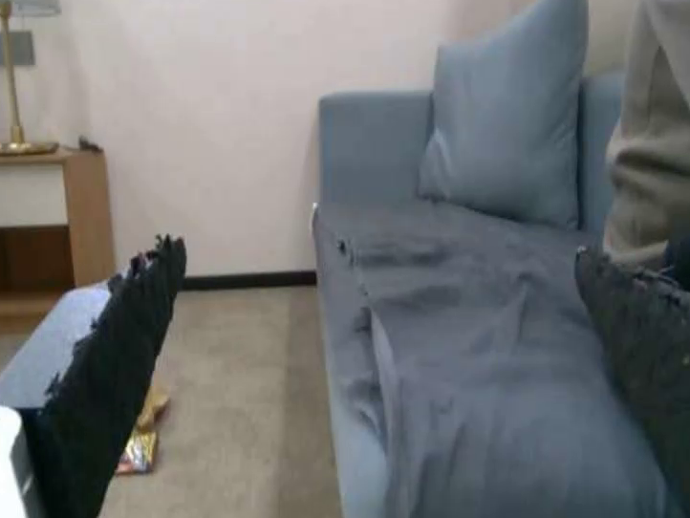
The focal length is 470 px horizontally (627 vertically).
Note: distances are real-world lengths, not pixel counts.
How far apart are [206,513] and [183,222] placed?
118.5 cm

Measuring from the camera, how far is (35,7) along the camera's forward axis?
4.880ft

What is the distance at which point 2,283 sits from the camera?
172.1 centimetres

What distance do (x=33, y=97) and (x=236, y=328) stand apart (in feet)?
3.44

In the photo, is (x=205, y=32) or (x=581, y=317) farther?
(x=205, y=32)

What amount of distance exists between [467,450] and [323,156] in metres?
1.41

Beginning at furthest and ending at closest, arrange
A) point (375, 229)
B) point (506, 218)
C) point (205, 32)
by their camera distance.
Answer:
point (205, 32) > point (506, 218) > point (375, 229)

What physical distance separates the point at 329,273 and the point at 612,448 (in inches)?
20.19

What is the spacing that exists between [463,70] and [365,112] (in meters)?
0.40

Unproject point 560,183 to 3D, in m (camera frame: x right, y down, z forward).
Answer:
(0.543, -0.143, 1.177)

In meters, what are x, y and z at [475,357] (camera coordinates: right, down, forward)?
(0.152, 0.086, 0.544)

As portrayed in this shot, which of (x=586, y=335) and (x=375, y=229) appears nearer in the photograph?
(x=586, y=335)

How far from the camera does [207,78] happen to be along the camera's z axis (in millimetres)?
1798

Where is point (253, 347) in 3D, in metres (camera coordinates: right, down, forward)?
(-0.286, 0.209, 1.462)

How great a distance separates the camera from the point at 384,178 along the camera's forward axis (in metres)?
1.75

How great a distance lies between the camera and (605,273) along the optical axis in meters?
0.11

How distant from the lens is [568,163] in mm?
1174

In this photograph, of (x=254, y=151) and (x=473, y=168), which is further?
(x=254, y=151)

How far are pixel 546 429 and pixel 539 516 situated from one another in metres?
0.07

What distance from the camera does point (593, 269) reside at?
0.377ft

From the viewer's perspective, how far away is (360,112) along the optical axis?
1.74 meters

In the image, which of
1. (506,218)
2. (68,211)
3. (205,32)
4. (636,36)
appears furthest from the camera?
(205,32)

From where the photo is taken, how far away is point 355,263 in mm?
850
